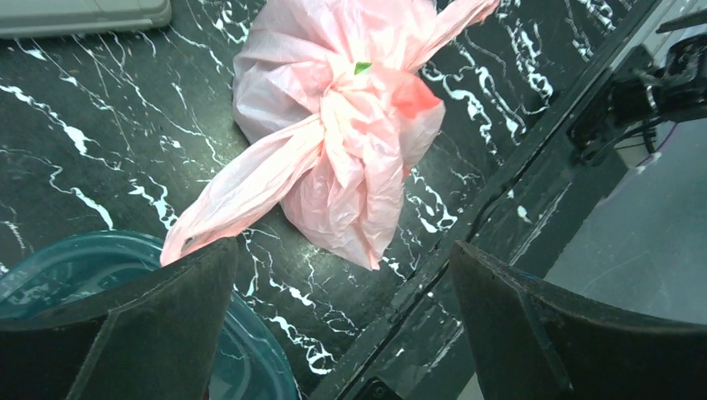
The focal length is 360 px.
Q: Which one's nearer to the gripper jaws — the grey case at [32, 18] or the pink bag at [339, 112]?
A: pink bag
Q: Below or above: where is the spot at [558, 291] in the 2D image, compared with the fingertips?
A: below
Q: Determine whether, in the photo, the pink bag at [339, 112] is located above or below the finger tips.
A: above
